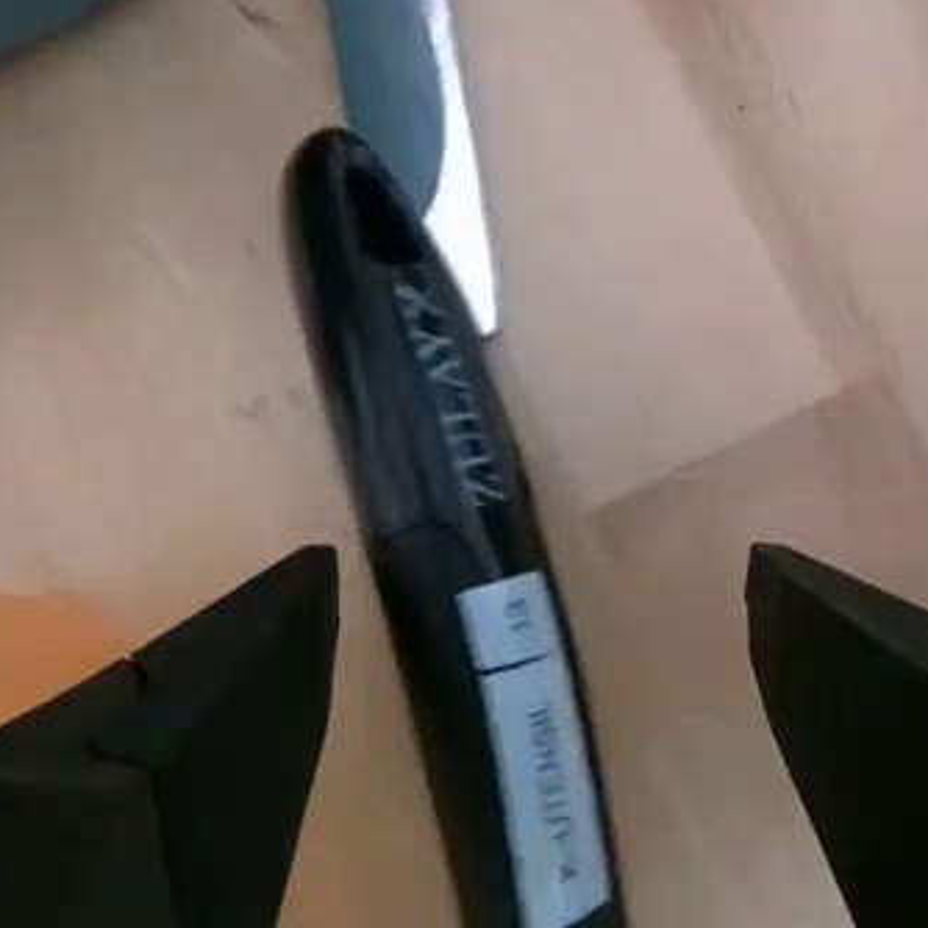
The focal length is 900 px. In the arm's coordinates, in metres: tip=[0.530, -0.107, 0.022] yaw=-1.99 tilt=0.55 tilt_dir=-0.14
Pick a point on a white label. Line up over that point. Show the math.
White label: at (534, 743)
Where the gripper would land: (549, 593)
Error right in the image ≈ -0.001 m
Error up in the image ≈ -0.017 m
Image right, in the arm's axes = (cos(yaw), sin(yaw)) = (cos(-1.99), sin(-1.99)) = (-0.407, -0.913)
Image up, in the arm's axes = (-sin(yaw), cos(yaw)) = (0.913, -0.407)
Move = error right * image right + error up * image up = -0.001 * (-0.407, -0.913) + (-0.017) * (0.913, -0.407) = (-0.015, 0.008) m
Goal = tip + move = (0.530, -0.107) + (-0.015, 0.008) = (0.515, -0.099) m
Distance to move = sqrt((-0.015)^2 + 0.008^2) = 0.017 m
Lined up to begin with (within 0.02 m)? 0.017 < 0.02, so yes
